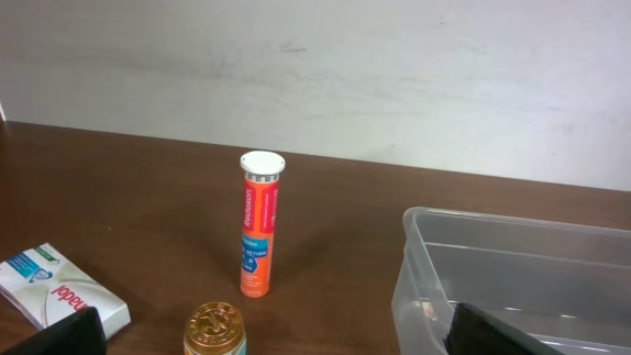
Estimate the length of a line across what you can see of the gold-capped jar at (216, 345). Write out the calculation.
True size ≈ 4.1 cm
Edge pixels: (184, 345), (245, 345)
Size in pixels = 245 - 184 = 61 px
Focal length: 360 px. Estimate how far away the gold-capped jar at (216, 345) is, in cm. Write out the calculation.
Distance from the camera = focal length * true size / size in pixels = 360 * 4.1 / 61 = 24.2 cm
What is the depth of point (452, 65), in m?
0.54
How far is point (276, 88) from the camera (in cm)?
58.5
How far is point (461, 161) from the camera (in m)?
0.61
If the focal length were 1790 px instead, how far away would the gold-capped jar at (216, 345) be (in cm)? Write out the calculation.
Distance from the camera = focal length * true size / size in pixels = 1790 * 4.1 / 61 = 120.3 cm
